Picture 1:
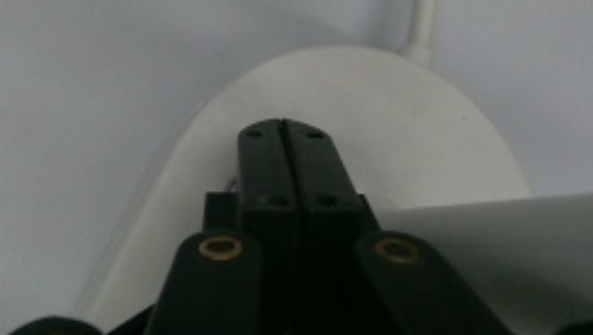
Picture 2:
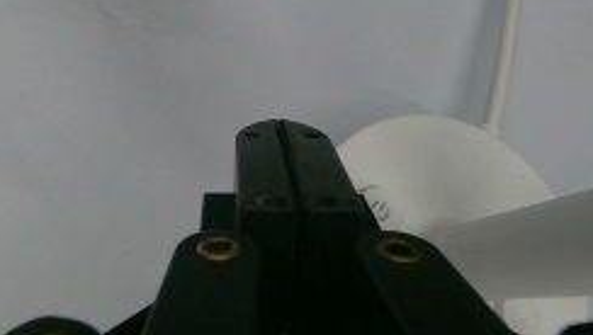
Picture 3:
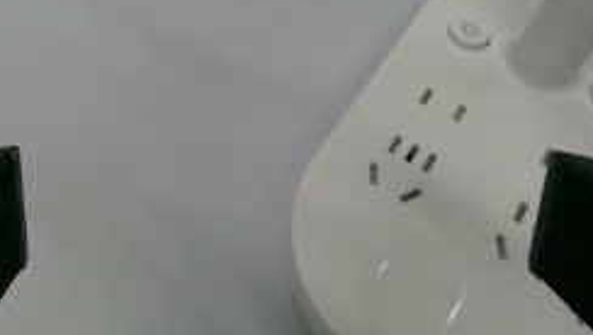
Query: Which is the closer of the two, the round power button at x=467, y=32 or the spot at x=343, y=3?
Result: The round power button at x=467, y=32
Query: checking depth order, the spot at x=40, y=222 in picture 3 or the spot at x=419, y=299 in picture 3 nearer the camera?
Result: The spot at x=419, y=299 in picture 3
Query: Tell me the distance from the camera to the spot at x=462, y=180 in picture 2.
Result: 0.185 m
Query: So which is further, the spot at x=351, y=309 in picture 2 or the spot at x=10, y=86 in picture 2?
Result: The spot at x=10, y=86 in picture 2
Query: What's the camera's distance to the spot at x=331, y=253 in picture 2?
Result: 0.078 m
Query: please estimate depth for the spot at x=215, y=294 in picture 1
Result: 0.062 m
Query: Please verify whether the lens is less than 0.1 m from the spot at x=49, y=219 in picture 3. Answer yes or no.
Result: No
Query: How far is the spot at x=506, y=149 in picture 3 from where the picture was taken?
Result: 0.190 m
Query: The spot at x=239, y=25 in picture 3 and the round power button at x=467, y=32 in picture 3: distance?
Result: 0.102 m
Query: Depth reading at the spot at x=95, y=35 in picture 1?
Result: 0.131 m
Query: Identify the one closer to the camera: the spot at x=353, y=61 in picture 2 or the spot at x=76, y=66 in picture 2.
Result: The spot at x=76, y=66 in picture 2
